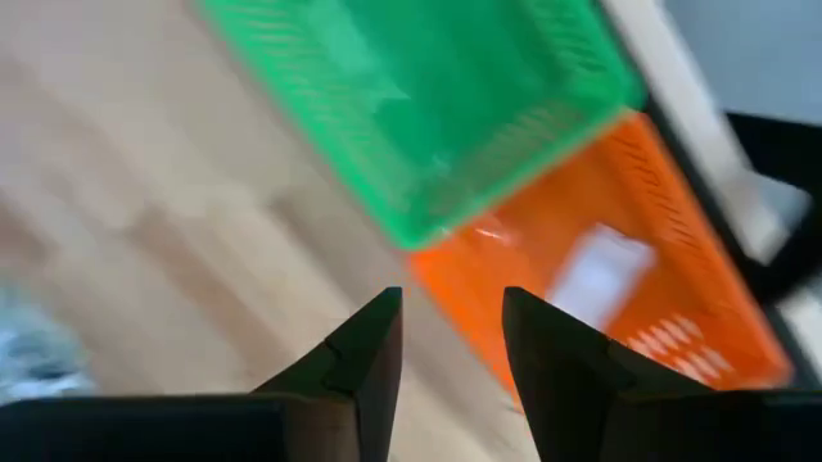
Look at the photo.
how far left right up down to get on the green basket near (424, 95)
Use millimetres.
8 mm left; 45 mm up.
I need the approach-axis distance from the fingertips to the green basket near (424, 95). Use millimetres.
129 mm.
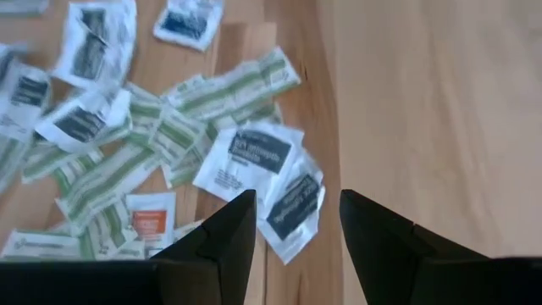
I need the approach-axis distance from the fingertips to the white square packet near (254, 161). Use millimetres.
61 mm.
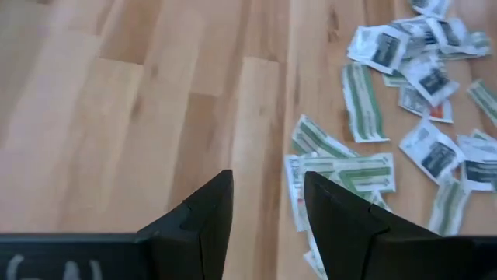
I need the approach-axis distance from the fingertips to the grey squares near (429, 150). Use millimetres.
129 mm.
